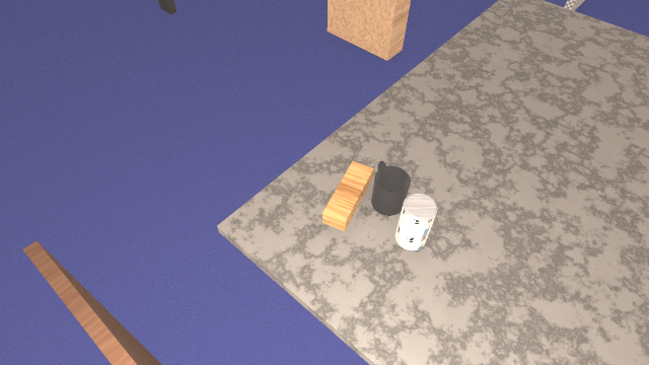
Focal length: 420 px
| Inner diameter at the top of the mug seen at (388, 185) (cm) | 7.0 |
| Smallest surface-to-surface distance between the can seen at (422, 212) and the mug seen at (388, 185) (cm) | 3.3 |
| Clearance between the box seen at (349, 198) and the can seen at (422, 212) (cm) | 10.1 |
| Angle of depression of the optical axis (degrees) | 51 |
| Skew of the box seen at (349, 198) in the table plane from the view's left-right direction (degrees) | 65 |
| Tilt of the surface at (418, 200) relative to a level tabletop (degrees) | 1 |
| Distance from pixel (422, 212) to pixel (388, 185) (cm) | 18.3 |
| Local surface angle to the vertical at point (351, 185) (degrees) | 90 |
